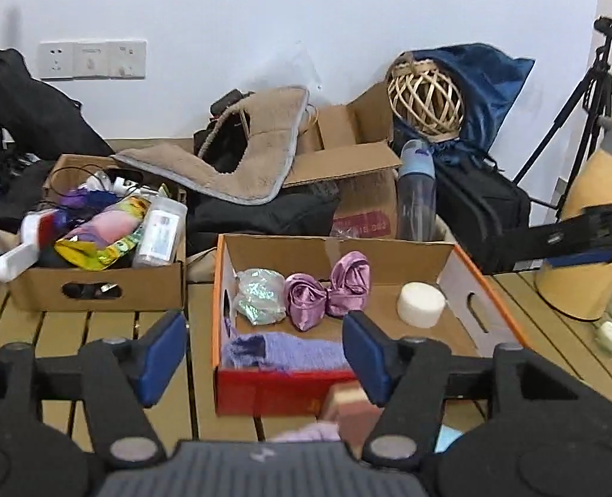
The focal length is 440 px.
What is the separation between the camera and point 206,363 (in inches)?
17.43

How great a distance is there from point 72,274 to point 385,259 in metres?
0.387

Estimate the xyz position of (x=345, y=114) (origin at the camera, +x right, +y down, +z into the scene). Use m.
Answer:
(0.088, -0.287, 0.924)

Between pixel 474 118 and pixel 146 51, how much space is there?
75.2cm

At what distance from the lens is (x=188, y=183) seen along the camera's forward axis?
61.6 cm

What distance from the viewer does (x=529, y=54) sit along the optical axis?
3.626 ft

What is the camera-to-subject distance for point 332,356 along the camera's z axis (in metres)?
0.403

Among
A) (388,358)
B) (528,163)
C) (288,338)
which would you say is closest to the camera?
(388,358)

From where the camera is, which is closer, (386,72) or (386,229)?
(386,229)

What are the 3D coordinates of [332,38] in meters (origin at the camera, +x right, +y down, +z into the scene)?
(0.070, -0.485, 0.953)

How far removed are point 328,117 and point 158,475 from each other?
36.60 inches

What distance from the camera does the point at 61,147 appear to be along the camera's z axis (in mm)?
688

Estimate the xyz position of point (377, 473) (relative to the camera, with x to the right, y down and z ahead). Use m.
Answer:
(0.011, 0.032, 0.057)

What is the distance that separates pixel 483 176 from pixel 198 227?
0.642 meters

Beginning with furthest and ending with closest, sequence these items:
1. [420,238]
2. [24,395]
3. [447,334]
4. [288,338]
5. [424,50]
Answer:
1. [424,50]
2. [420,238]
3. [447,334]
4. [288,338]
5. [24,395]

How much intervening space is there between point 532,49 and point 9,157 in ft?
4.451

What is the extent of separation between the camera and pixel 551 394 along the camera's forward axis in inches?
3.13

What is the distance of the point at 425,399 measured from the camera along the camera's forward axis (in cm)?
7.8

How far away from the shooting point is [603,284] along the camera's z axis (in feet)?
1.774

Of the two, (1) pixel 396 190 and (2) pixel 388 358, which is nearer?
(2) pixel 388 358

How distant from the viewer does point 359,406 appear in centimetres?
34.1

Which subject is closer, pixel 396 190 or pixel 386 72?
pixel 396 190

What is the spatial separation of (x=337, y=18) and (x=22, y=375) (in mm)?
1030
